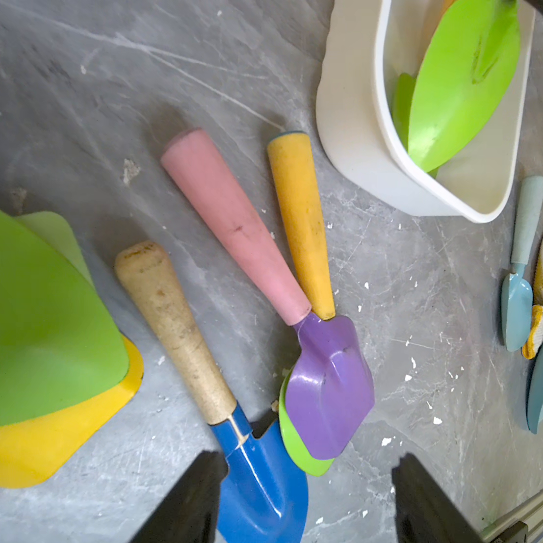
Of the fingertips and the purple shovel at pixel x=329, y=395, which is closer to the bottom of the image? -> The fingertips are closer to the bottom edge than the purple shovel at pixel x=329, y=395.
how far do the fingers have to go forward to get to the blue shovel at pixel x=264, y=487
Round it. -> Still 6 centimeters.
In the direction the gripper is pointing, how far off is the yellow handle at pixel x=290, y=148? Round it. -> 13 centimeters or so.
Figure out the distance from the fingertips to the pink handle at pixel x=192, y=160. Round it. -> 13 centimeters, roughly.
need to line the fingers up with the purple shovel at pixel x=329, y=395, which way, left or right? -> It's right for the purple shovel at pixel x=329, y=395.
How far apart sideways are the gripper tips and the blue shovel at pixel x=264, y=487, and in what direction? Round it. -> That's 2 centimeters left.
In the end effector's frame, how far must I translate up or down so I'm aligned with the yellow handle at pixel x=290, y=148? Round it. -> The gripper should go 7 centimeters up.
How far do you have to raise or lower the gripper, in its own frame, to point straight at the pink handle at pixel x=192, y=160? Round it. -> It's 7 centimeters up in the gripper's frame.
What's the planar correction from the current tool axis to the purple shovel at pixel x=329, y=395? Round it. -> Shift 2 centimeters right and 5 centimeters down.
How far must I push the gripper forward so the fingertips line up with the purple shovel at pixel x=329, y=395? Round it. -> About 8 centimeters along the axis.
